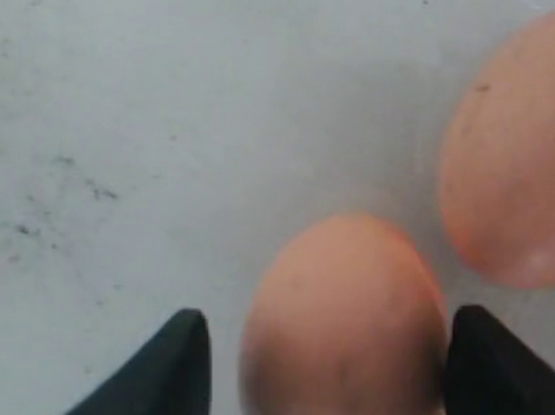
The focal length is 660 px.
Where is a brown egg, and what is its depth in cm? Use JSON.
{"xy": [344, 343], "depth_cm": 11.3}
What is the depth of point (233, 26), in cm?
15.0
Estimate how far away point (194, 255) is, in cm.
15.7
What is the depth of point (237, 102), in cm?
15.2
